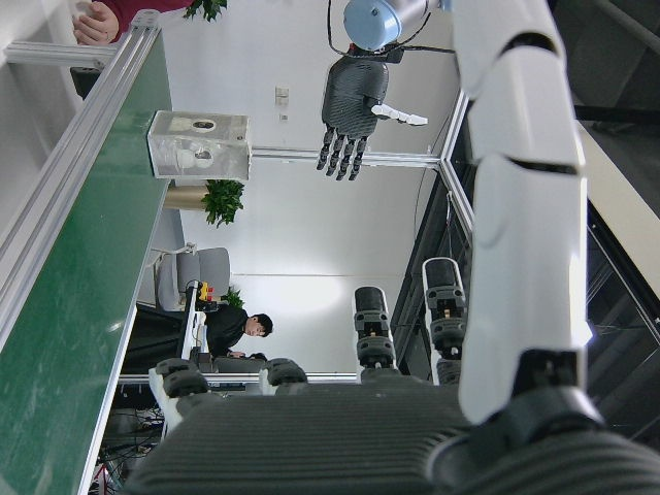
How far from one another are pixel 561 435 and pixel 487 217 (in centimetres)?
5.7

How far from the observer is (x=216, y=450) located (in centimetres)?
11.0

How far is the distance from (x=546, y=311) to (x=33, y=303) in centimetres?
44.9

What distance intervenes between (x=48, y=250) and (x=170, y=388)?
29.8 centimetres

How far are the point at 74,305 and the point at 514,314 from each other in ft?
1.681

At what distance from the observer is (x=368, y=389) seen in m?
0.135

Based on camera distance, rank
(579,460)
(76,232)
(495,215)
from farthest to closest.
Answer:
(76,232) → (495,215) → (579,460)

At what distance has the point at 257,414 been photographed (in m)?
0.122

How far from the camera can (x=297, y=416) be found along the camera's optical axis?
0.122m

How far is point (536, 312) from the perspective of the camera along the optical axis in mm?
113

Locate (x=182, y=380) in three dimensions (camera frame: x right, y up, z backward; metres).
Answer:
(-0.079, -0.068, -0.252)

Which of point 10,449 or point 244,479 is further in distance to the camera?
point 10,449

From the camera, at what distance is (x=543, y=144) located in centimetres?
18.6

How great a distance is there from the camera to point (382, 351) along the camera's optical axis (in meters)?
0.240

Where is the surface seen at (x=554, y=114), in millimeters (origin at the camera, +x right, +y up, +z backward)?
(90, 55, -193)

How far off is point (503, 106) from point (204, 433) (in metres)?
0.167

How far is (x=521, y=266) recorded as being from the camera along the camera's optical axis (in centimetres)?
11.7

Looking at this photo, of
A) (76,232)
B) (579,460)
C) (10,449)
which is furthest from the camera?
(76,232)

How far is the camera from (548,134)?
189 millimetres

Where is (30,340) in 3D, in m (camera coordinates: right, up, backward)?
(-0.262, -0.079, -0.415)

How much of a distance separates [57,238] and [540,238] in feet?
1.607

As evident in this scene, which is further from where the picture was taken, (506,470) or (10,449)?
(10,449)

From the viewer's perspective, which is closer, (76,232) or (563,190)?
(563,190)
